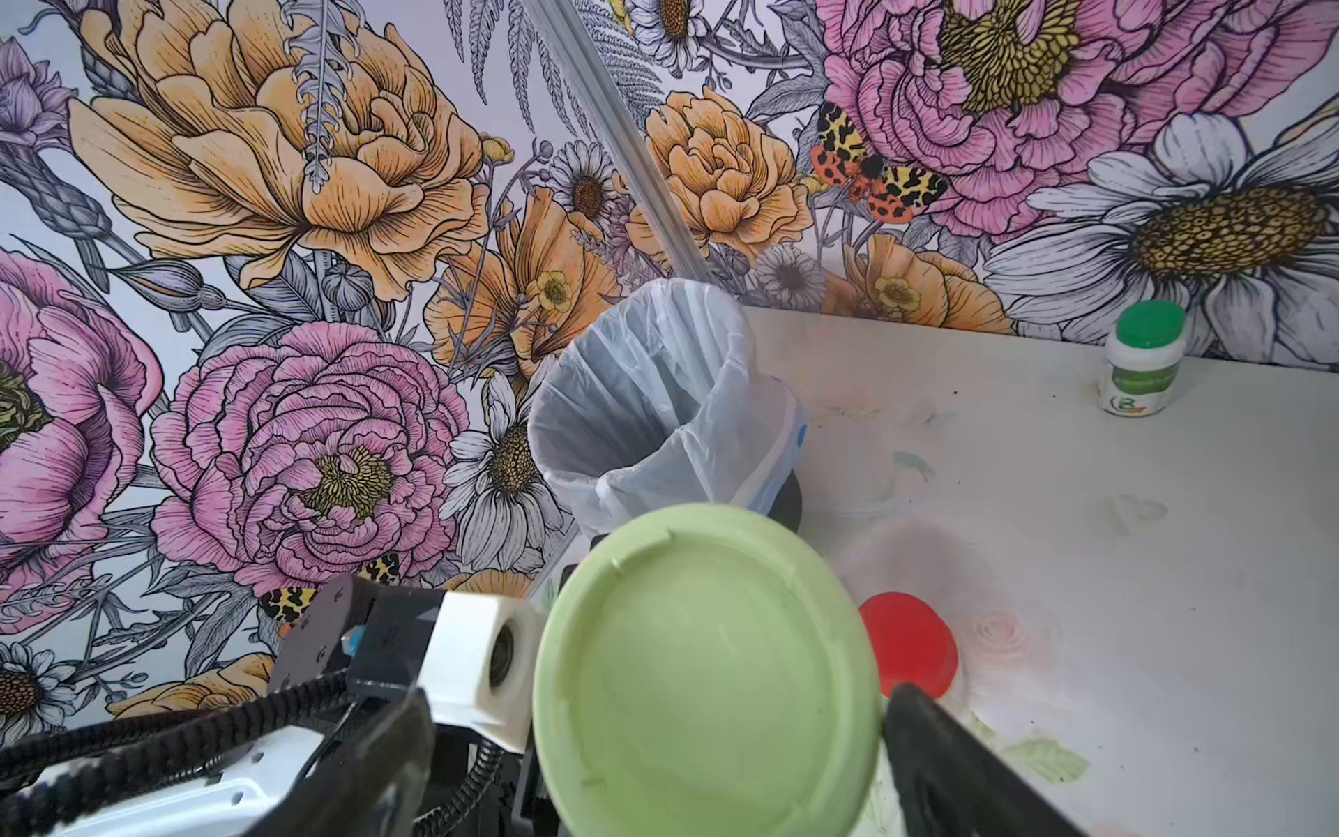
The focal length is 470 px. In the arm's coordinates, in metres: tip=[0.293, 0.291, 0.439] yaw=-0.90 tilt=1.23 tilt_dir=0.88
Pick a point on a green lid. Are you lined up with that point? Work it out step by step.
Green lid: pixel (708, 681)
Spot straight below the gripper: (927, 830)
Offset right in the image ≈ 0.008 m, ignoring height (the point only appears left of the landing spot because of the viewpoint)
Offset up in the image ≈ 0.005 m
Image right, in the arm's axes = (cos(yaw), sin(yaw)) = (cos(-0.90), sin(-0.90)) = (0.622, -0.783)
Image up, in the arm's axes = (-sin(yaw), cos(yaw)) = (0.783, 0.622)
Move = offset right × image right + offset up × image up = 0.008 × (0.622, -0.783) + 0.005 × (0.783, 0.622) = (0.009, -0.003) m
Goal = tip + move = (0.293, 0.291) + (0.009, -0.003) = (0.302, 0.288) m
Length of the move = √(0.009² + (-0.003)²) = 0.009 m
Lined up (within 0.02 m)? 0.009 < 0.02, so yes
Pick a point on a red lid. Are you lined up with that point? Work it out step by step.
Red lid: pixel (913, 643)
Spot straight below the gripper: (927, 830)
Offset right in the image ≈ 0.037 m, ignoring height (the point only appears left of the landing spot because of the viewpoint)
Offset up in the image ≈ 0.093 m
Image right, in the arm's axes = (cos(yaw), sin(yaw)) = (cos(-0.90), sin(-0.90)) = (0.622, -0.783)
Image up, in the arm's axes = (-sin(yaw), cos(yaw)) = (0.783, 0.622)
Move = offset right × image right + offset up × image up = 0.037 × (0.622, -0.783) + 0.093 × (0.783, 0.622) = (0.096, 0.029) m
Goal = tip + move = (0.293, 0.291) + (0.096, 0.029) = (0.389, 0.320) m
Length of the move = √(0.096² + 0.029²) = 0.100 m
Lined up (within 0.02 m)? 0.100 ≥ 0.02, so no
